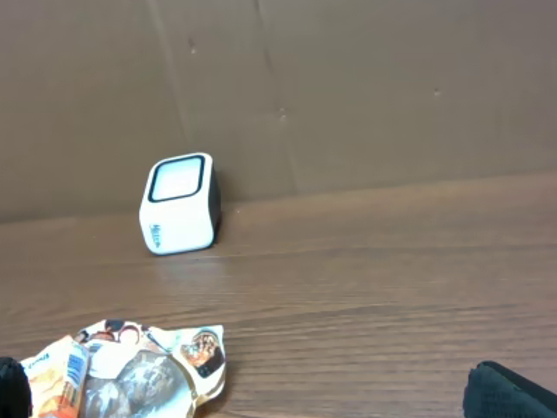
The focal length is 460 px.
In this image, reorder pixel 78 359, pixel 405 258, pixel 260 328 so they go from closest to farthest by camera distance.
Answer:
1. pixel 78 359
2. pixel 260 328
3. pixel 405 258

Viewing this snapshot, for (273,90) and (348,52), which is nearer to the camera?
(348,52)

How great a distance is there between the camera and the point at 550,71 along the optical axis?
0.516 metres

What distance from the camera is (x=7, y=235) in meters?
0.758

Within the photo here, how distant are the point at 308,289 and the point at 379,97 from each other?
0.268 meters

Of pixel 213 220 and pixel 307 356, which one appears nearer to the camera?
pixel 307 356

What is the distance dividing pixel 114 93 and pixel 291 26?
28.1cm

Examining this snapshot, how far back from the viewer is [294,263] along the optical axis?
1.604 ft

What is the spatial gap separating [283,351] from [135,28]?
47.2cm

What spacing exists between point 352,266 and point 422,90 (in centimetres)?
24.1

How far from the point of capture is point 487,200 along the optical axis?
0.526 m

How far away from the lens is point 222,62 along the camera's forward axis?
0.598m

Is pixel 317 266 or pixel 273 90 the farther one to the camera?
pixel 273 90

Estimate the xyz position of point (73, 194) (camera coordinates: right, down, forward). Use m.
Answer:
(-0.355, -0.024, 0.769)

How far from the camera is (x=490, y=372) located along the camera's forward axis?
89 millimetres

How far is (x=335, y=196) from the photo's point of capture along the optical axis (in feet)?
2.047

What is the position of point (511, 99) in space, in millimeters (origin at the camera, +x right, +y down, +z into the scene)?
(265, -125, 537)

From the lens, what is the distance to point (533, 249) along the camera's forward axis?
427 mm

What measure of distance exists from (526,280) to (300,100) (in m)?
0.339

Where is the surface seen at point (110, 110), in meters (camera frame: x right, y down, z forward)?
(-0.254, -0.148, 0.674)

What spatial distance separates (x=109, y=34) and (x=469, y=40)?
1.511 ft

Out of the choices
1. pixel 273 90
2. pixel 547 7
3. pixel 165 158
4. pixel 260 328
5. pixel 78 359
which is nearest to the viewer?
pixel 78 359

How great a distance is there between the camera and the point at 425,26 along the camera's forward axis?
0.524 m
